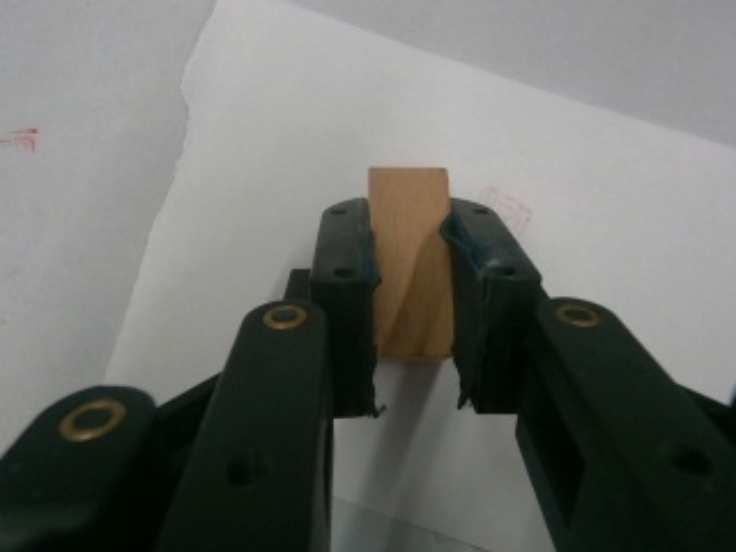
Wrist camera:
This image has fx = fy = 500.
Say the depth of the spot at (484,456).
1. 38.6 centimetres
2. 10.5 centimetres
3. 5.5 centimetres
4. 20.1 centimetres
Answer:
2.
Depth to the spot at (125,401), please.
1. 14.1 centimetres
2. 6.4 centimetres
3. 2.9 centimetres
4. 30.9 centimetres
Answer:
2.
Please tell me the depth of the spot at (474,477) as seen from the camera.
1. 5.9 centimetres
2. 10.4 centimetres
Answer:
2.
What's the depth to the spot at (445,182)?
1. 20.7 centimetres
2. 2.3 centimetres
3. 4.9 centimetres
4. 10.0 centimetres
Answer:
4.
